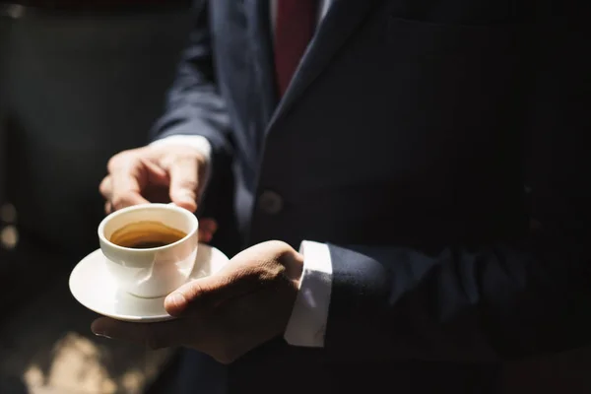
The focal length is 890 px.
what depth is the white saucer at
Measure in cm. Leave out the unit.
Answer: 75.1
I need to know if the white shirt cuff at (311,297) is closer than 100cm to the camera.
Answer: yep
If I drew a straight line from the white coffee cup at (151,260) to the white shirt cuff at (311,297), how long would it be? Measure in cm. Leave out the unit.
Answer: 14.3
Work out how far the point at (443,142) is from the white saucer at (121,300). Measure in cm. Leave out the unit.
Answer: 32.2
